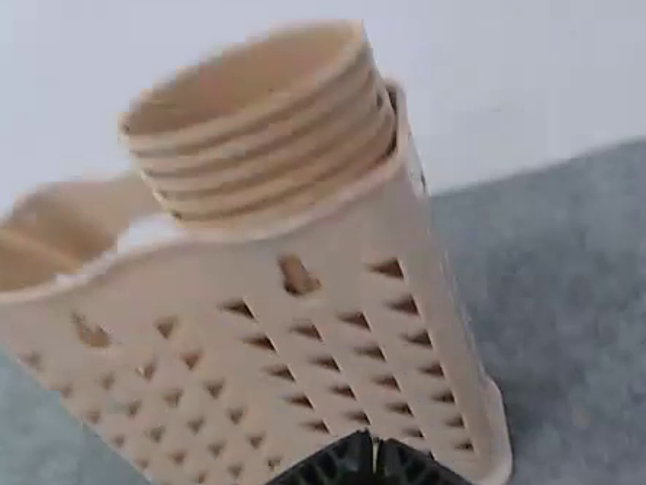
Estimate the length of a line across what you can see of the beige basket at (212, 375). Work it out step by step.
Real span ≈ 13.9 cm
Edge pixels: (61, 396), (452, 290)
Apparent span = sqrt((452 - 61)^2 + (396 - 290)^2) = 405 px
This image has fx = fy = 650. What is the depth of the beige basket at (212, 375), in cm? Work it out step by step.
Depth = focal length * real span / apparent span = 650 * 13.9 / 405 = 22.3 cm
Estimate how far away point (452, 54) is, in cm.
41.5
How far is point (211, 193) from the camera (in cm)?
17.3
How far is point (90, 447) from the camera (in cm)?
37.3
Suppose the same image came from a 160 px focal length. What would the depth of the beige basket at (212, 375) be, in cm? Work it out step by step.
Depth = focal length * real span / apparent span = 160 * 13.9 / 405 = 5.5 cm
